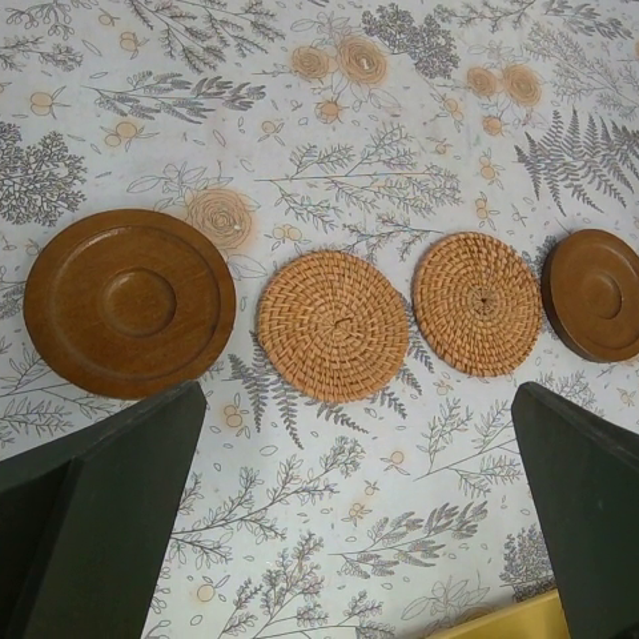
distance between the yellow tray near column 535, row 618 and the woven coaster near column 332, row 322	0.238 meters
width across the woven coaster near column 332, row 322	0.098 meters
